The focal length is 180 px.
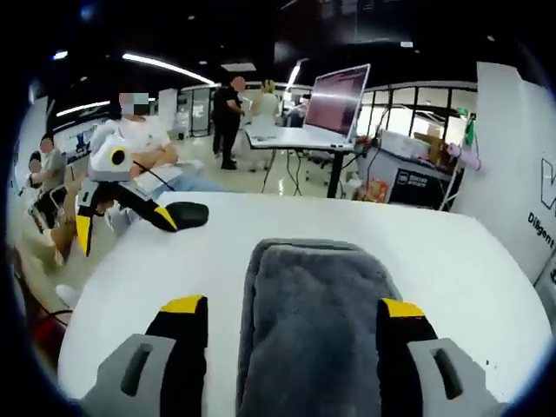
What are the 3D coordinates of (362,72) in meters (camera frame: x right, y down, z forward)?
(0.197, -0.383, 0.345)

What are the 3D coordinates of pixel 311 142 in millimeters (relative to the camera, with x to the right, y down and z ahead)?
(57, -187, 431)

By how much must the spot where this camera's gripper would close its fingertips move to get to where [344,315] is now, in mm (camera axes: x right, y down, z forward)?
(46, 47, 36)

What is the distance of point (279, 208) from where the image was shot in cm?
38.1

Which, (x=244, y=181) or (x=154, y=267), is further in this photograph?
(x=244, y=181)

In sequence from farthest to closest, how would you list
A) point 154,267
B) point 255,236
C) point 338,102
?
point 338,102 > point 255,236 > point 154,267

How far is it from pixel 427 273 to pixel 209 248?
370mm

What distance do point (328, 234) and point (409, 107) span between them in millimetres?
4654

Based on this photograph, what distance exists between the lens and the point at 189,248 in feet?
0.820

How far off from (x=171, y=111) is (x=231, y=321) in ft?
23.540

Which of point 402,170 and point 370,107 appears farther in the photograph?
point 370,107

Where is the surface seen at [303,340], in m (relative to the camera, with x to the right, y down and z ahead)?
(0.014, 0.114, 0.141)

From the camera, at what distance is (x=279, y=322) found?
15.6 centimetres

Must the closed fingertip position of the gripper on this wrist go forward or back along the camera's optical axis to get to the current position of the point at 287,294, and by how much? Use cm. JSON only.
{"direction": "forward", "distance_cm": 5.9}

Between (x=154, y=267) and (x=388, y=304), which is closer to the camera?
(x=388, y=304)

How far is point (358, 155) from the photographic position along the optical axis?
2.342 m

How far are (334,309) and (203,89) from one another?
6824mm

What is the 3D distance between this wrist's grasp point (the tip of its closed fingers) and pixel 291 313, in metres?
0.058

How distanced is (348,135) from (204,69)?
19.689ft

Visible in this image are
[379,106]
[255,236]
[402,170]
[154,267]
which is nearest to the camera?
[154,267]

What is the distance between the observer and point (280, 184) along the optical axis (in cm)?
268.7

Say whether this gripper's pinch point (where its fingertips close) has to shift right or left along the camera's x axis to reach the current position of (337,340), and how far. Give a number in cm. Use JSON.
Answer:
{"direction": "right", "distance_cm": 3.5}

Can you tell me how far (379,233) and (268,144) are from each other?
309mm

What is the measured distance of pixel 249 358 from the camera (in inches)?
5.07

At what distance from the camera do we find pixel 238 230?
0.997ft

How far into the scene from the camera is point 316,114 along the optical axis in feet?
1.964

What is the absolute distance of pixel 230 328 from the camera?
15.8cm
